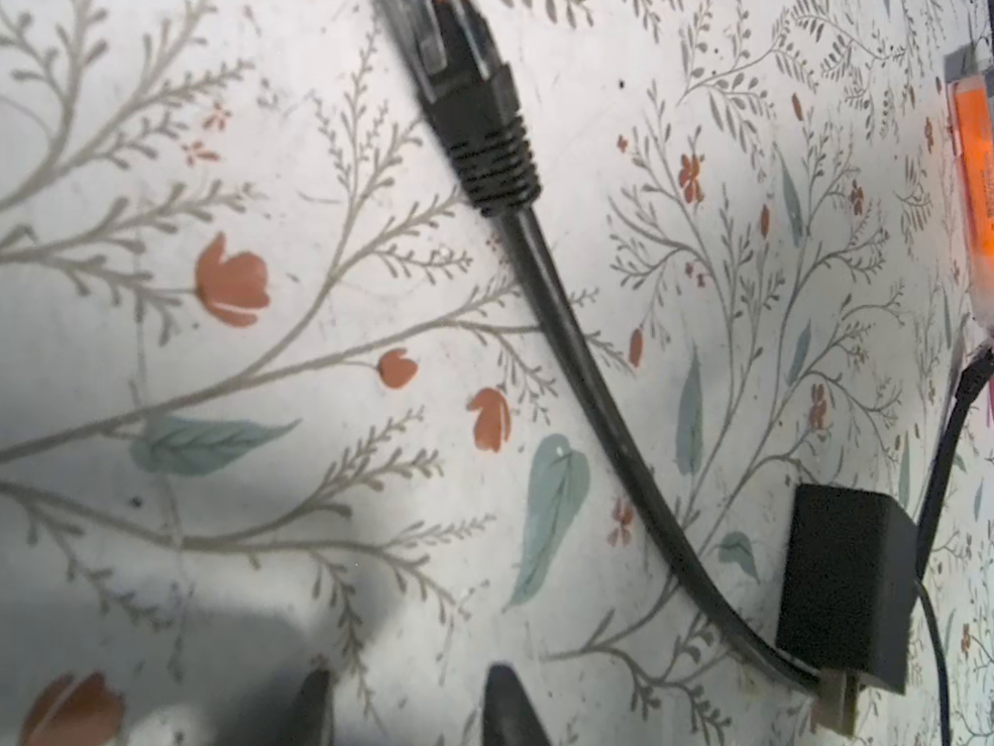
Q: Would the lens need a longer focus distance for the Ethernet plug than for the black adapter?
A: no
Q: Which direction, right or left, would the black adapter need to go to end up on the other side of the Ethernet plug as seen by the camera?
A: left
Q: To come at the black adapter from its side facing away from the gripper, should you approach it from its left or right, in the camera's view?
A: right
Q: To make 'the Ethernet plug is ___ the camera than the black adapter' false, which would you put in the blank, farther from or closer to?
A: farther from
